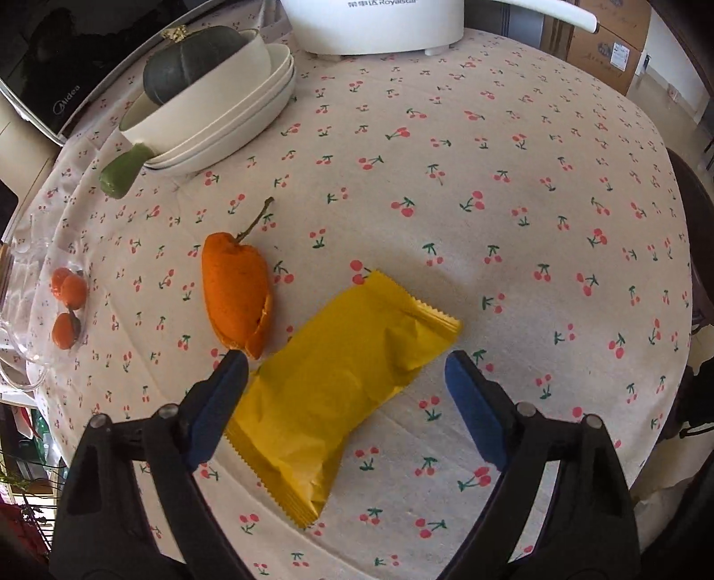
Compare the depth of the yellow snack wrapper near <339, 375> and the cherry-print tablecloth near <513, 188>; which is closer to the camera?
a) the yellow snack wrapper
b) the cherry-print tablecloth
a)
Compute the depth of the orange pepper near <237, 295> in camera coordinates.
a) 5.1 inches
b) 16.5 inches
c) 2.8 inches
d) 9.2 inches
a)
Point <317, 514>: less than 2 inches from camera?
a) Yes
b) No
b)
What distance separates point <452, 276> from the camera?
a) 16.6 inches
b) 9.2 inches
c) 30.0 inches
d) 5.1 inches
d)
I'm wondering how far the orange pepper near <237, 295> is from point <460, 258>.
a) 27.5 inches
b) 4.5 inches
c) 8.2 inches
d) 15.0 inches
b)
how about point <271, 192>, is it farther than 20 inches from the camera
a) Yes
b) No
b)
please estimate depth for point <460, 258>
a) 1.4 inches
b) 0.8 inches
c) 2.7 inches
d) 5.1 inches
d)
